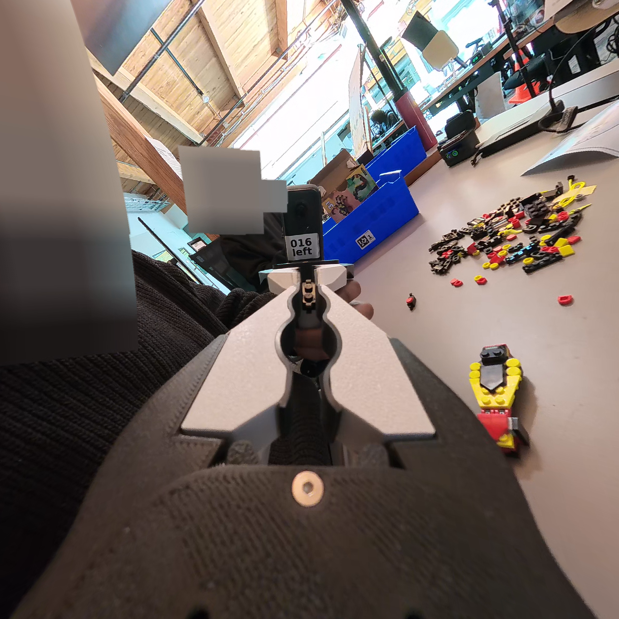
Operator: Give me the difference in range between the spot at pixel [583, 17] and the spot at pixel [20, 408], the first being farther. No need to be exact.
Robot: About 14 centimetres.
Operator: Between the spot at pixel [20, 408] and the spot at pixel [513, 271], how far is it? No need to be exact.
Robot: About 41 centimetres.
Operator: How far away from the viewer does the spot at pixel [482, 314] sit? No need to be exact.
Robot: About 25 centimetres.
Operator: Find the distance between the spot at pixel [424, 12] and the spot at pixel [393, 35]. No need to be exact.
Robot: About 58 centimetres.
Operator: Checking: how far is the spot at pixel [424, 12] from my camera right now? No need to be exact.
Robot: About 436 centimetres.
